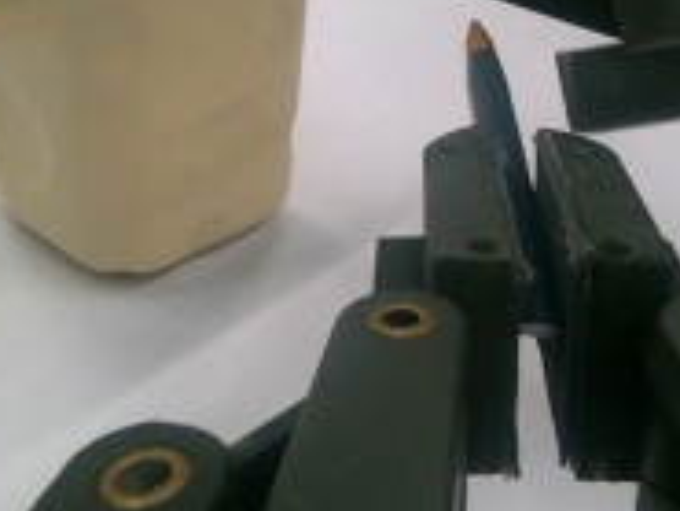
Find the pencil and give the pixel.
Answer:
(501, 112)

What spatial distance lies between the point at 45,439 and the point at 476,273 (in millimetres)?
166

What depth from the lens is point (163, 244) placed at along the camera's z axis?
25.6 cm

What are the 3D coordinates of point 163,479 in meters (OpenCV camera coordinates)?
(-0.013, 0.017, 0.066)

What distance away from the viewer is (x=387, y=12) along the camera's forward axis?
0.495 metres

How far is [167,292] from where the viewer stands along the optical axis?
0.866ft

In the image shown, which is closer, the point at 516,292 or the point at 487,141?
the point at 516,292

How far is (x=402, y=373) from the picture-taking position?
68mm

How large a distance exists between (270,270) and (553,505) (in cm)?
12.2

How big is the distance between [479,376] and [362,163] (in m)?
0.265

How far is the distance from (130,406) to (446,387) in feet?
0.571

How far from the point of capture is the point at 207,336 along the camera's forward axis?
0.816 feet

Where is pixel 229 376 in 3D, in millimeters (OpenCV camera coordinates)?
(-30, 34, 235)

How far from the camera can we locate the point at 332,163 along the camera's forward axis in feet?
1.117

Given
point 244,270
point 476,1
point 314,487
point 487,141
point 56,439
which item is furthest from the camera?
point 476,1

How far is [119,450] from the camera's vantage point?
66mm

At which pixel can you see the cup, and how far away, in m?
(130, 56), 0.216 m

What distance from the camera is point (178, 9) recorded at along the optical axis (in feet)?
0.708

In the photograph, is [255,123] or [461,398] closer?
[461,398]
